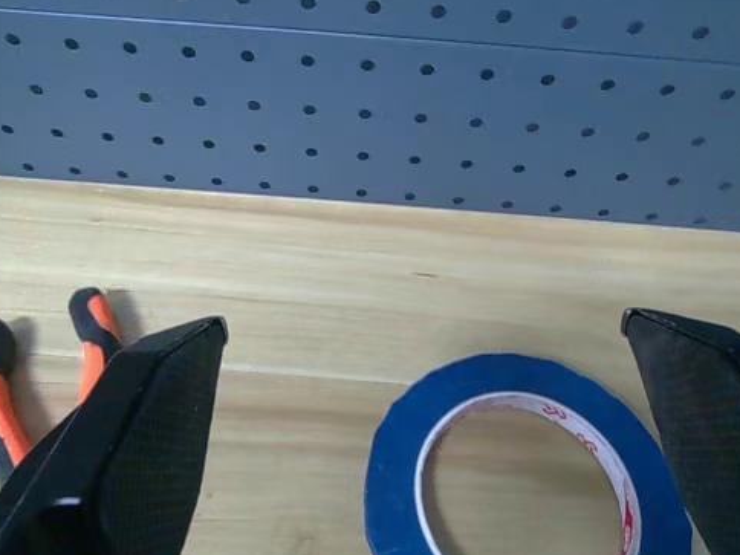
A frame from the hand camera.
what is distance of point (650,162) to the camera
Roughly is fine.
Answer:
28 cm
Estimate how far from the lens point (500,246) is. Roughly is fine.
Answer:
27 cm
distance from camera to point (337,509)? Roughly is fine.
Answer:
20 cm
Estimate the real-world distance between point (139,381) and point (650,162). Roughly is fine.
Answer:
27 cm
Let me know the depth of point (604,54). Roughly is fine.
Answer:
25 cm
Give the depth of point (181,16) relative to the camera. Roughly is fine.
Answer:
24 cm
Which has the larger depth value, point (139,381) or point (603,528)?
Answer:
Point (603,528)
